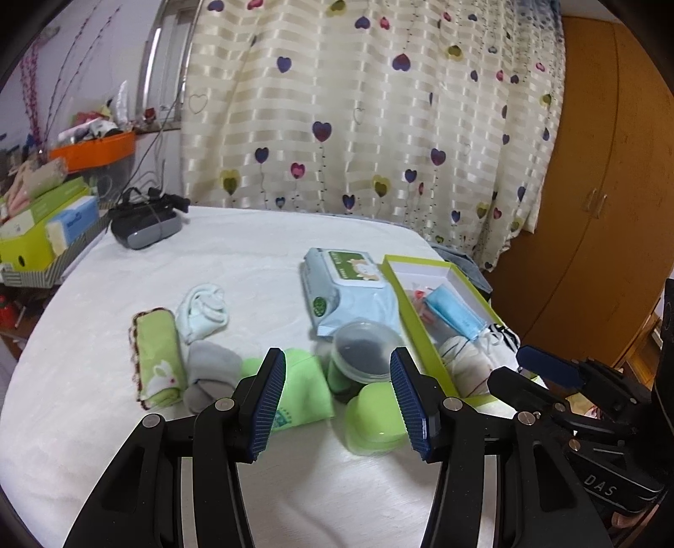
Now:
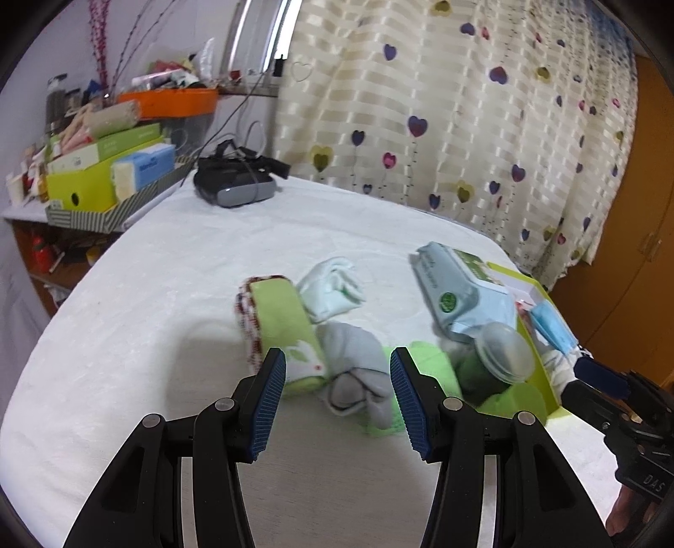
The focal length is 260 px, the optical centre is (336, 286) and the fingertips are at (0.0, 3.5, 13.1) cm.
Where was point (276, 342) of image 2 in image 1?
[149, 363]
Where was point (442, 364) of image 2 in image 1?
[310, 368]
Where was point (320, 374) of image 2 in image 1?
[175, 386]
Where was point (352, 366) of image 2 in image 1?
[197, 377]
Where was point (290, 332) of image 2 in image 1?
[159, 354]
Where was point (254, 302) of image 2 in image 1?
[136, 333]
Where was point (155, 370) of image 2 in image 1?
[84, 396]
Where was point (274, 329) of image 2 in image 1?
[148, 352]
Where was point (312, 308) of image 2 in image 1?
[181, 332]
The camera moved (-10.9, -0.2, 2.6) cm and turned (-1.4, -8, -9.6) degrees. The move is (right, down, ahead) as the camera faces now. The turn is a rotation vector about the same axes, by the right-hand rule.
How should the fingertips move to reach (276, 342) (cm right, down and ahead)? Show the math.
Match in image 1: (149, 363)
Lens distortion: too large to triangulate
Depth by eye ≈ 18.1 cm
Right of the camera ≈ -4.3 cm
Down from the camera ≈ 4.0 cm
Offset = (right, down, depth) − fingertips = (-4.3, 4.0, 18.1) − (0.0, 3.5, 13.1) = (-4.3, 0.5, 5.0) cm
Between the fingers? no
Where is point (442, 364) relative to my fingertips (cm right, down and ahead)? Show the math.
Match in image 1: (310, 368)
Lens distortion: too large to triangulate
Depth by eye ≈ 23.4 cm
Right of the camera ≈ 10.4 cm
Down from the camera ≈ 7.7 cm
Offset = (right, down, depth) − fingertips = (10.4, 7.7, 23.4) − (0.0, 3.5, 13.1) = (10.4, 4.2, 10.3) cm
Between the fingers? no
